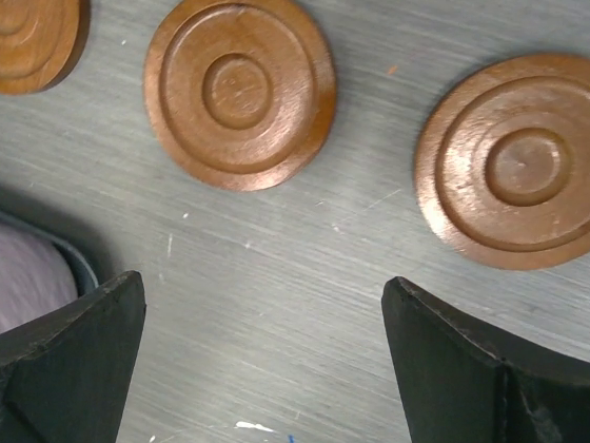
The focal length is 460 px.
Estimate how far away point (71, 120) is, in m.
0.29
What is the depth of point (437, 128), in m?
0.23
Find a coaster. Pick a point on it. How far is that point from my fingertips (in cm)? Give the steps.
Where the fingertips would meet: at (262, 284), depth ≈ 14.9 cm
Coaster: at (535, 150), depth ≈ 22.6 cm
Forward = object depth − fingertip depth = 22.6 − 14.9 = 7.7 cm
Right of the fingertips ≈ 13.5 cm
Down from the fingertips ≈ -5.7 cm
Distance = √(forward² + right² + down²) = √(7.7² + 13.5² + (-5.7)²) = 16.6 cm
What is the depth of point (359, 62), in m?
0.24
